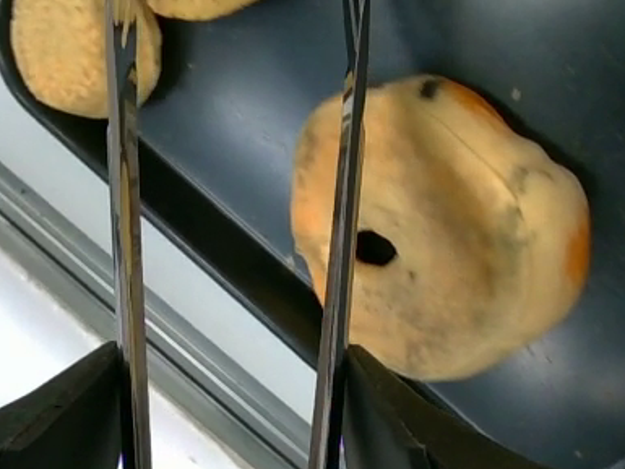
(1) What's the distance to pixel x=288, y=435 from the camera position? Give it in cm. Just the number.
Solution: 31.6
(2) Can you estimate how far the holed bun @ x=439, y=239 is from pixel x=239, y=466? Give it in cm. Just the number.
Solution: 18.6
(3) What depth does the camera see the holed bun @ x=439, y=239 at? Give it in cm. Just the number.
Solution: 20.3
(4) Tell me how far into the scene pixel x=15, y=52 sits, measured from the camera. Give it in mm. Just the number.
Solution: 258
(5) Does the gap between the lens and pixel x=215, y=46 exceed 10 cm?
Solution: Yes.
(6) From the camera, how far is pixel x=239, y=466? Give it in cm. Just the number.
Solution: 32.3
